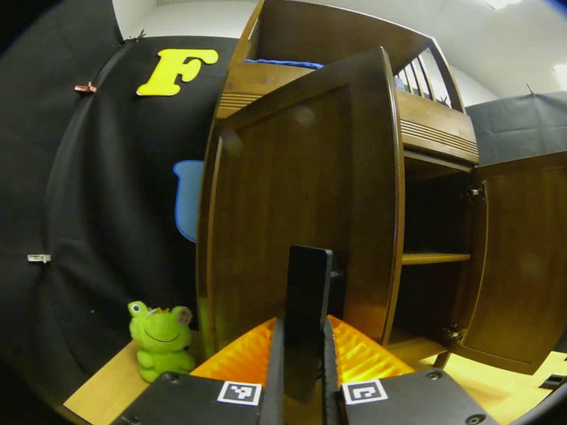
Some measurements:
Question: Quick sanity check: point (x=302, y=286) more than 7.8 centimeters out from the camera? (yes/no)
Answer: yes

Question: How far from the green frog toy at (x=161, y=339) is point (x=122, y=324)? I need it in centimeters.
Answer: about 47.4 centimeters

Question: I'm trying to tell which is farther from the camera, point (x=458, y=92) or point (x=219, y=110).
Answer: point (x=458, y=92)

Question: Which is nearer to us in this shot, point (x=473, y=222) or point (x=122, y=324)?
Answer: point (x=473, y=222)

